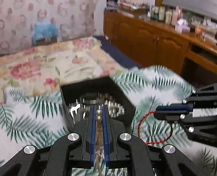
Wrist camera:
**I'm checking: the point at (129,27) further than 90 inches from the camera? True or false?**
false

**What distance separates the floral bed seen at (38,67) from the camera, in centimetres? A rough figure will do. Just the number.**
101

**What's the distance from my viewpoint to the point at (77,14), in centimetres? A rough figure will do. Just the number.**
187

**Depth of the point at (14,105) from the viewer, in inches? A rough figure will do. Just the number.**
13

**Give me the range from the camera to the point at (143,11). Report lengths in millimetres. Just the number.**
1647

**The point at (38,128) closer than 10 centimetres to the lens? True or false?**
false

